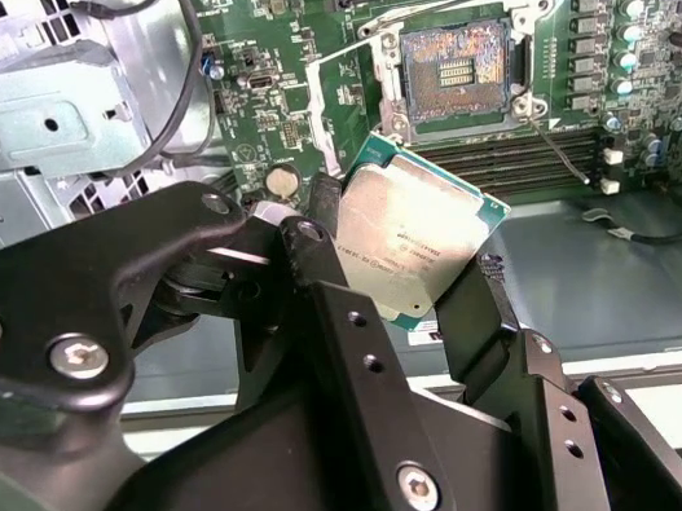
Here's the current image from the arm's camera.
Which one is closer to the lens, the cpu cover @ (319, 105) or point (123, 364), in this image?
That's point (123, 364).
Which one is closer to the lens, point (159, 158) or point (614, 399), in this image?
That's point (614, 399).
Which one is closer to the lens, point (339, 60) or point (106, 333), in this image?
That's point (106, 333).
